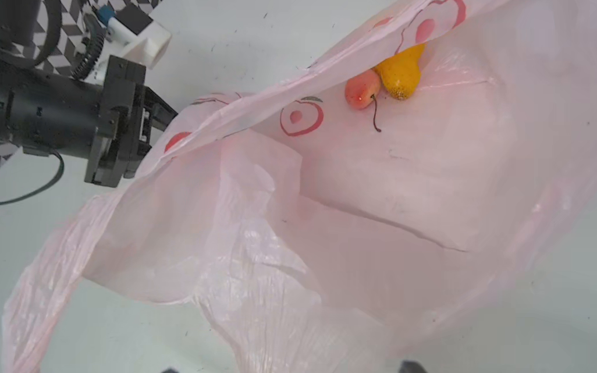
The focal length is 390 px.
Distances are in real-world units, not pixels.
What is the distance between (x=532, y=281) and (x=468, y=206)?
2.55 inches

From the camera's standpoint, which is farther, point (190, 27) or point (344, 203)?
point (190, 27)

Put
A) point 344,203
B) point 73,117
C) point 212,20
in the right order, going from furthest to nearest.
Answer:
point 212,20
point 344,203
point 73,117

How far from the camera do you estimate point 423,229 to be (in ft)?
1.11

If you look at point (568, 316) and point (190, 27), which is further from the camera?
point (190, 27)

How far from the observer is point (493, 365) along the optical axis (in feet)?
0.93

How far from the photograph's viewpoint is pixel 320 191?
1.219ft

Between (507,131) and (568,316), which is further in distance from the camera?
(507,131)

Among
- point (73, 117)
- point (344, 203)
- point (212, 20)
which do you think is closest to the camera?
point (73, 117)

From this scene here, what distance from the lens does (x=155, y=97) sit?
0.31m

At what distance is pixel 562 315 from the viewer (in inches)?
11.56

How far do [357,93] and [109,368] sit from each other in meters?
0.33

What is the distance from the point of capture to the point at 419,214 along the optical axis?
0.34 m

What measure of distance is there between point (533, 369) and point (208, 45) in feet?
1.62

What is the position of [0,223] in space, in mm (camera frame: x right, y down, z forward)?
(-363, 43, 438)

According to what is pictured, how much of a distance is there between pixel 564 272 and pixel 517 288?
1.37 inches

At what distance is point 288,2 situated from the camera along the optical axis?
1.878 ft

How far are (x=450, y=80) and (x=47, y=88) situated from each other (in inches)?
14.60

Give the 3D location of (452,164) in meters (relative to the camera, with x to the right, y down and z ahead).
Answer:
(0.132, -0.020, 0.365)

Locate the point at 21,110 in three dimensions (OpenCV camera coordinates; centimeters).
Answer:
(-19.3, -4.9, 24.7)

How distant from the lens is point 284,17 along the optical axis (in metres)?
0.55

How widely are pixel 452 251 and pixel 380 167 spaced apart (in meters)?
0.09

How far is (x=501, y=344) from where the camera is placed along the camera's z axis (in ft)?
0.95
